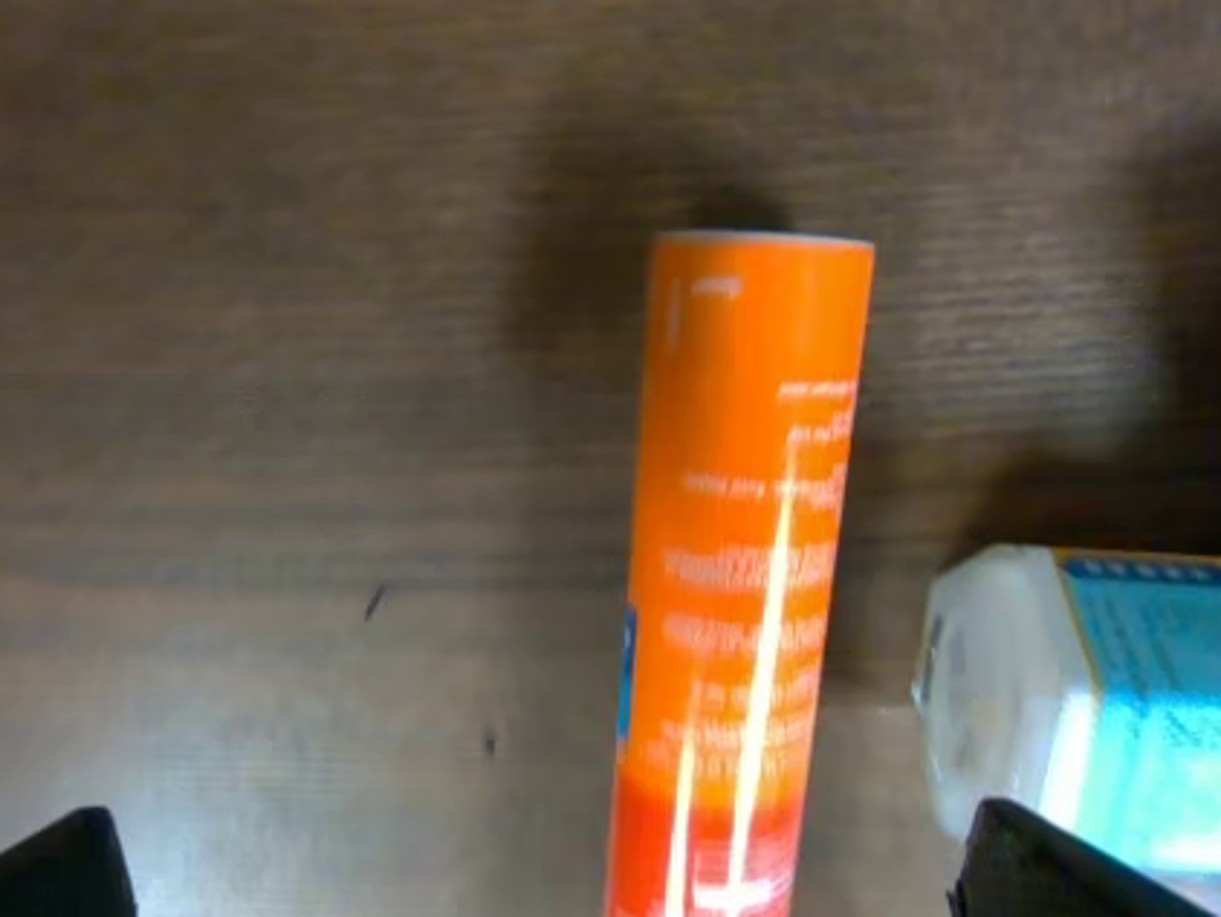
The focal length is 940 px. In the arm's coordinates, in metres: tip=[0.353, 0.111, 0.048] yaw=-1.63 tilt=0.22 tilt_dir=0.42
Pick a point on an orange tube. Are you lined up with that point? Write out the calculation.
Orange tube: at (759, 293)
Where the gripper would land: (589, 632)
Gap right in the image: about 0.021 m
Gap up in the image: about 0.055 m
Image right, in the arm's axes = (cos(yaw), sin(yaw)) = (cos(-1.63), sin(-1.63)) = (-0.059, -0.998)
Image up, in the arm's axes = (-sin(yaw), cos(yaw)) = (0.998, -0.059)
Move = gap right * image right + gap up * image up = 0.021 * (-0.059, -0.998) + 0.055 * (0.998, -0.059) = (0.054, -0.024) m
Target = tip + move = (0.353, 0.111) + (0.054, -0.024) = (0.407, 0.087) m
Length of the move = sqrt(0.054^2 + (-0.024)^2) = 0.059 m
Lined up (within 0.02 m)? 0.059 >= 0.02, so no
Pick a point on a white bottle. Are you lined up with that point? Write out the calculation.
White bottle: at (1150, 689)
Where the gripper would land: (589, 632)
Gap right in the image: about 0.067 m
Gap up in the image: about 0.011 m (as if seen from straight overhead; perspective puts the point's pixel below the landing spot)
Image right, in the arm's axes = (cos(yaw), sin(yaw)) = (cos(-1.63), sin(-1.63)) = (-0.059, -0.998)
Image up, in the arm's axes = (-sin(yaw), cos(yaw)) = (0.998, -0.059)
Move = gap right * image right + gap up * image up = 0.067 * (-0.059, -0.998) + 0.011 * (0.998, -0.059) = (0.007, -0.068) m
Target = tip + move = (0.353, 0.111) + (0.007, -0.068) = (0.360, 0.043) m
Length of the move = sqrt(0.007^2 + (-0.068)^2) = 0.068 m
Lined up (within 0.02 m)? 0.068 >= 0.02, so no
